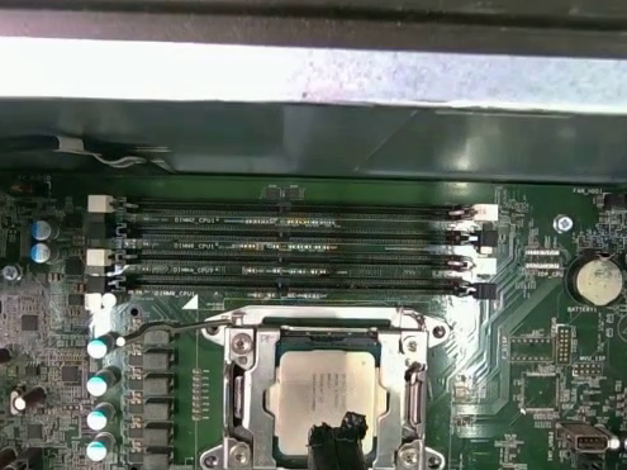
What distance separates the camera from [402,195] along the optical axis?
0.692ft

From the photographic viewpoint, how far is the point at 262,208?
0.208 meters

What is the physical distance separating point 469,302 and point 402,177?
0.061 meters

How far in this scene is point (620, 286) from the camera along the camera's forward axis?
21.1 centimetres

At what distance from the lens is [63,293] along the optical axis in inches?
8.06

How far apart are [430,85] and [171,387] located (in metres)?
0.181

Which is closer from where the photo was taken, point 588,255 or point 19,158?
point 19,158

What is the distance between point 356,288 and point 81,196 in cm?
12.0

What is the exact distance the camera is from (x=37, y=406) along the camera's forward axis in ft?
0.664

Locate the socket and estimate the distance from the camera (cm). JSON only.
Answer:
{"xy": [241, 376], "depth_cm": 20.3}

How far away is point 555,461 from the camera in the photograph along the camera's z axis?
216 mm

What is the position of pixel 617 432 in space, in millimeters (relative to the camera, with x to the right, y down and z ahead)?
(133, 87, 218)

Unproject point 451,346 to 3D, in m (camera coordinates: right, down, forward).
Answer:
(0.059, 0.048, 0.213)

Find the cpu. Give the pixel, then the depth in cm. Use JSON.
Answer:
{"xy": [326, 392], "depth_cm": 20.2}

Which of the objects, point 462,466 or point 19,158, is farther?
point 462,466

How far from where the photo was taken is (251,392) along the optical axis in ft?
0.660

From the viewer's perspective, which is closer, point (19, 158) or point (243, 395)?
point (19, 158)

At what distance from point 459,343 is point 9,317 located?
0.620 ft

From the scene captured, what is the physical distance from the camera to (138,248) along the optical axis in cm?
20.3
